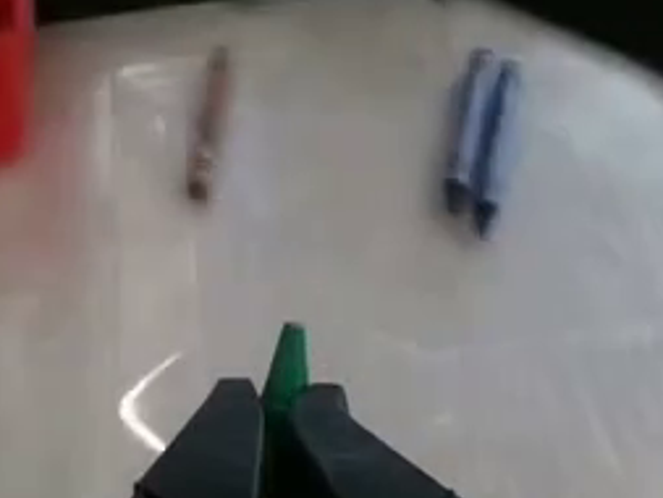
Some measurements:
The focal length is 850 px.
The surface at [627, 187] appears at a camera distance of 298 mm.
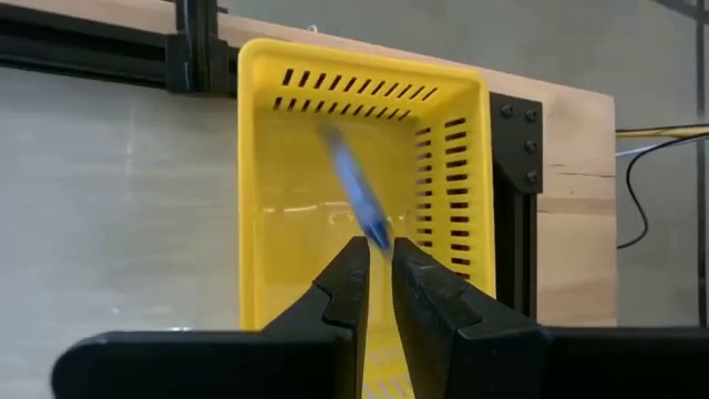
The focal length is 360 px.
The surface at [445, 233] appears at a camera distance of 195 mm.
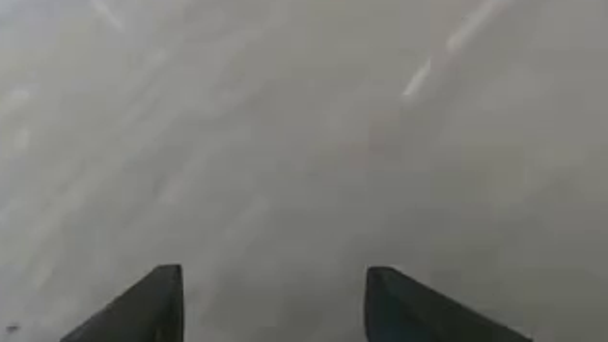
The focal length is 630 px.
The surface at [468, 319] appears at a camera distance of 87 mm.
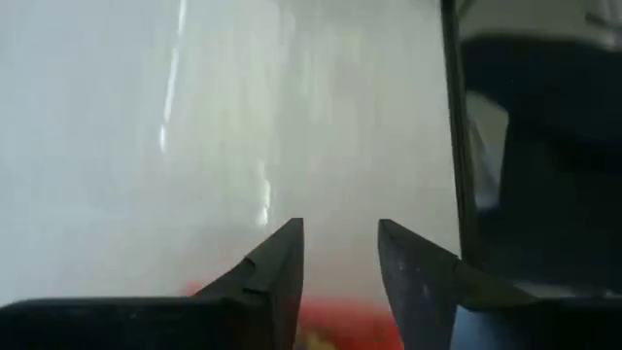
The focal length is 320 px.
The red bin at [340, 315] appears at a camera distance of 217 mm.
